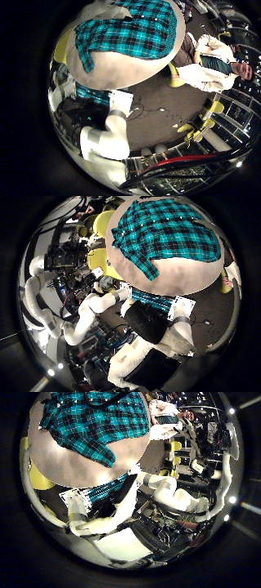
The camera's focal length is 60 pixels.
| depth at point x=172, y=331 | 0.181 meters |
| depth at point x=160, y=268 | 0.284 meters |
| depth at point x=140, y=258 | 0.323 meters |
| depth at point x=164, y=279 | 0.287 meters |
